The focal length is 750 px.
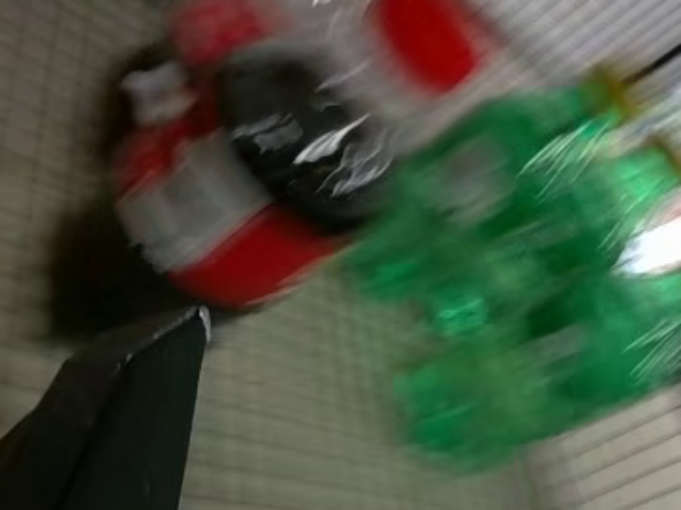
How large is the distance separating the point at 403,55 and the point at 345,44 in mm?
18

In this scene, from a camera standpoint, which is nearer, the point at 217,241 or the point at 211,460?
the point at 217,241

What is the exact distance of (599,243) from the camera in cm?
31.1

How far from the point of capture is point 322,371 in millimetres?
362

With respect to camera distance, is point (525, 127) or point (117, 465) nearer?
point (117, 465)

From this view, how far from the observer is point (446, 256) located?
0.336m

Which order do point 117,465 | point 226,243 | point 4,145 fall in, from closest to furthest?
point 117,465
point 226,243
point 4,145

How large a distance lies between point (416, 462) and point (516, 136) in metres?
0.177

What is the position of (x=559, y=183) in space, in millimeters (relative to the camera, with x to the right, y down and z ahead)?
(94, -31, 313)

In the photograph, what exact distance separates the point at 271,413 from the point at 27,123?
0.494ft

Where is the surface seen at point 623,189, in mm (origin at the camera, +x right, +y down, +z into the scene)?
(121, -28, 312)

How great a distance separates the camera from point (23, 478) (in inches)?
2.53

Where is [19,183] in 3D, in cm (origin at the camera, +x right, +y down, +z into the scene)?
(-11.4, -2.5, 27.4)

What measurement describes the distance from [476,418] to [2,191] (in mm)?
207

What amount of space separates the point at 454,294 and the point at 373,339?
0.255 feet

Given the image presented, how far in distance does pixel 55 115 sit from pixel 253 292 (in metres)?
0.139

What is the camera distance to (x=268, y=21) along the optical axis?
0.754 feet

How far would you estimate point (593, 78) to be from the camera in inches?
13.13

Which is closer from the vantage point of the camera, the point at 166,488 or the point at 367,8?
the point at 166,488

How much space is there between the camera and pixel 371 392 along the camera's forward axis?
1.260 feet

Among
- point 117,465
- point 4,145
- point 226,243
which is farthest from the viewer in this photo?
point 4,145

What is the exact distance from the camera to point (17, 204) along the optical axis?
10.55 inches

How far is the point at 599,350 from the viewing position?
29.6 cm
